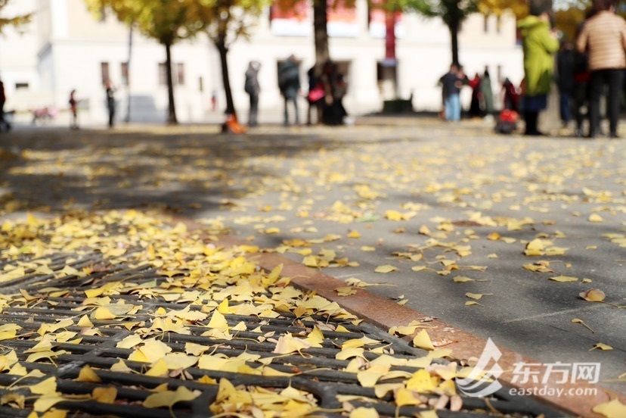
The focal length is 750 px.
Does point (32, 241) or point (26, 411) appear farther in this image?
point (32, 241)

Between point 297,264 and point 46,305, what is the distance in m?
1.32

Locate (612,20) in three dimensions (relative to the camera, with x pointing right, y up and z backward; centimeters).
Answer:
(463, 290, -1152)

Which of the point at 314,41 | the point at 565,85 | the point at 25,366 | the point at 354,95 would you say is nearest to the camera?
the point at 25,366

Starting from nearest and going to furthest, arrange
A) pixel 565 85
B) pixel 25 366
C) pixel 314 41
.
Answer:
1. pixel 25 366
2. pixel 565 85
3. pixel 314 41

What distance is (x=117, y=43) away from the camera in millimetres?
47781

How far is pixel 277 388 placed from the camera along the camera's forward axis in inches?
93.0

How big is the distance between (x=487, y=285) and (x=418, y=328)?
82cm

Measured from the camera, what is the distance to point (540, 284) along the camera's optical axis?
3533mm

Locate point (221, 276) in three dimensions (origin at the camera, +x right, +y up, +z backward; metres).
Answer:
(-0.49, -0.36, -3.96)

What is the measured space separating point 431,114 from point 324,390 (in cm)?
2784

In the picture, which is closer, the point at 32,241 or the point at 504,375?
the point at 504,375

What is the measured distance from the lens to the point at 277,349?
8.90ft

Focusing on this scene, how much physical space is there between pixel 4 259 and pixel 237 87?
4610 centimetres

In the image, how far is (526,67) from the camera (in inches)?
520

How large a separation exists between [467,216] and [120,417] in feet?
12.7

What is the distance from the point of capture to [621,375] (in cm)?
235

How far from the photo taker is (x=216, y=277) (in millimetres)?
3920

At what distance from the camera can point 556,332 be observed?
9.21 feet

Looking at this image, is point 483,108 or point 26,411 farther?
point 483,108

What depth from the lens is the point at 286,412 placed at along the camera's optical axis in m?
2.16

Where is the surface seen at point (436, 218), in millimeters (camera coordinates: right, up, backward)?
(913, -70, -5516)

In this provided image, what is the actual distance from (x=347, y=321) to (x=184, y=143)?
1416 cm
